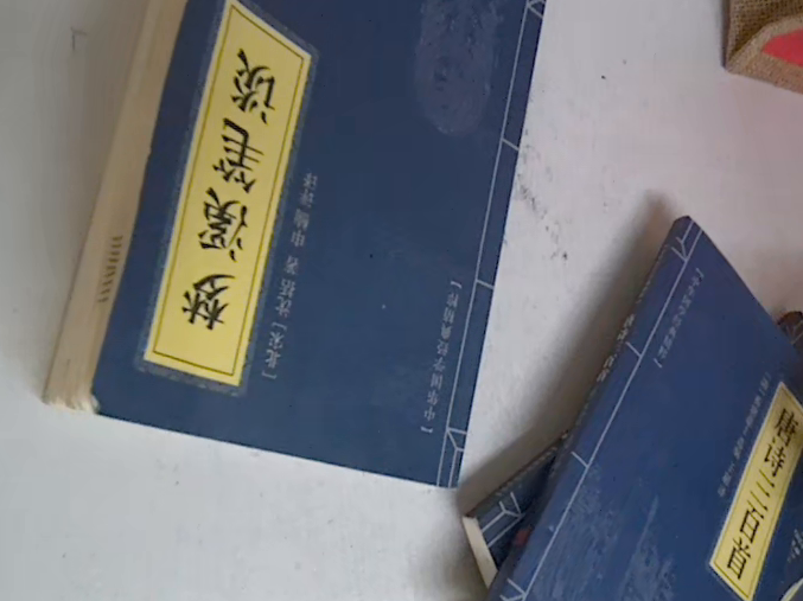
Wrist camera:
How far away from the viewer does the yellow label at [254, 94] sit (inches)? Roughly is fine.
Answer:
about 8 inches
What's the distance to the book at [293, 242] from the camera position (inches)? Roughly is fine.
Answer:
about 9 inches
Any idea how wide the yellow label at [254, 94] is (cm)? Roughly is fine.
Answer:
about 3 centimetres
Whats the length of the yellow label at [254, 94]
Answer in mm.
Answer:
about 92 millimetres
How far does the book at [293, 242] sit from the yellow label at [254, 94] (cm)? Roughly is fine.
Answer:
about 4 centimetres
